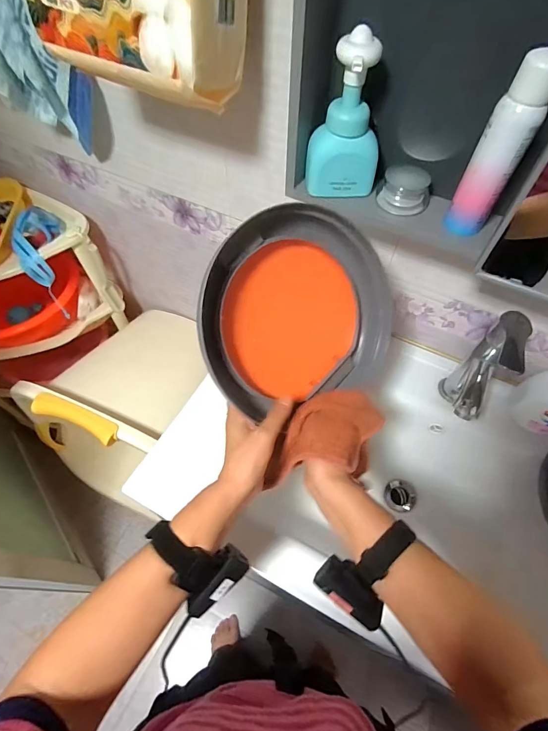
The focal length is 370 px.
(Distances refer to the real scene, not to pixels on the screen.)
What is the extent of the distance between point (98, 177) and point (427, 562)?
856 millimetres

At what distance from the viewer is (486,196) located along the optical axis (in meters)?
0.394

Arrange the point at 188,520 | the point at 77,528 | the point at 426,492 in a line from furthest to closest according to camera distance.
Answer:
the point at 77,528
the point at 426,492
the point at 188,520

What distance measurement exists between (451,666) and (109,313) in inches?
39.12

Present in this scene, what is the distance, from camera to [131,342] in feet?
3.211

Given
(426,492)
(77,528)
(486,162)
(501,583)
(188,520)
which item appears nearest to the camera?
(188,520)

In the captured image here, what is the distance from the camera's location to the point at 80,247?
2.624 ft

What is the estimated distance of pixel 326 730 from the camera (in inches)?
10.63

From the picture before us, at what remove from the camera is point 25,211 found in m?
0.818

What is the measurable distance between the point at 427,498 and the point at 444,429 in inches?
5.14

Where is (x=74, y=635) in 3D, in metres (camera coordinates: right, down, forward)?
(-0.156, 0.213, 0.279)

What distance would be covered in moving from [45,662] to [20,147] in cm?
92.8

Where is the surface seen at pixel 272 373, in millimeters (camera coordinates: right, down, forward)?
(-1, 12, 445)

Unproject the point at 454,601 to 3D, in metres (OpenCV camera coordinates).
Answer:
(0.147, 0.193, 0.285)

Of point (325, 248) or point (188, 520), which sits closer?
point (188, 520)

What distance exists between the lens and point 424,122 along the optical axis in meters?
0.437

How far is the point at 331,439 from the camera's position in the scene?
39.2cm

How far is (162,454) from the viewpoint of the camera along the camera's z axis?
0.571 metres

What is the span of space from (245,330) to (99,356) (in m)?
0.665

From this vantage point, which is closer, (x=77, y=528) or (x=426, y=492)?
(x=426, y=492)

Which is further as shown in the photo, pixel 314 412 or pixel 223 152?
pixel 223 152

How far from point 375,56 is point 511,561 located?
67.6 centimetres

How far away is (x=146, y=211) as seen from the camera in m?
0.768
